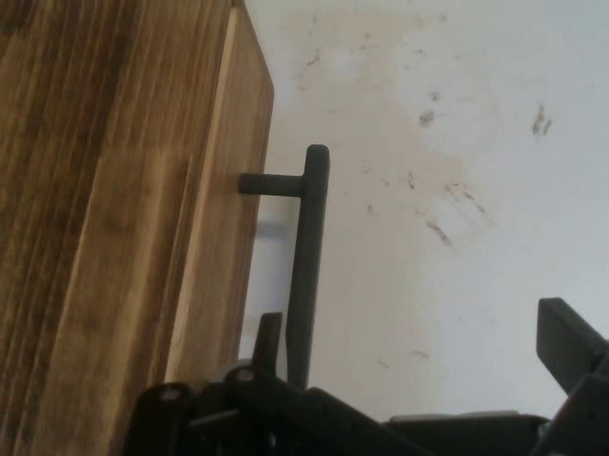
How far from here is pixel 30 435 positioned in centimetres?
25.4

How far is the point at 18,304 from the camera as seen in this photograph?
0.910ft

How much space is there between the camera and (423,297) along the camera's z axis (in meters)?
0.391

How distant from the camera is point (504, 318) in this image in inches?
14.95

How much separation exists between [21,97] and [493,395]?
329mm

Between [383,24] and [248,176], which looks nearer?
[248,176]

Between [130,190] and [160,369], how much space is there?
0.090 meters

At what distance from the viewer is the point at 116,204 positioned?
0.948 ft

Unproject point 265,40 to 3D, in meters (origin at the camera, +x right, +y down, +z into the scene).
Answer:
(-0.032, -0.156, 0.480)

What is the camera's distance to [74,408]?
0.842ft

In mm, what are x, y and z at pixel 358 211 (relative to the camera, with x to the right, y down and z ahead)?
(39, -12, 419)

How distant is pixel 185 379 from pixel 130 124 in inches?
5.30

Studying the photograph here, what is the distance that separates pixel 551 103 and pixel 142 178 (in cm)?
30.7

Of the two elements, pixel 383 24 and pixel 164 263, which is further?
pixel 383 24

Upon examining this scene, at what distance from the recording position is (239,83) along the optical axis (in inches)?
13.93

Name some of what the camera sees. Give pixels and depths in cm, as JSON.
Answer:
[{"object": "handle", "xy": [306, 257], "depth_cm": 33.6}]

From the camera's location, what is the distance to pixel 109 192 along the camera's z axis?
0.958ft

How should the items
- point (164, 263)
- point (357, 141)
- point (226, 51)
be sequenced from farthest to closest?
1. point (357, 141)
2. point (226, 51)
3. point (164, 263)
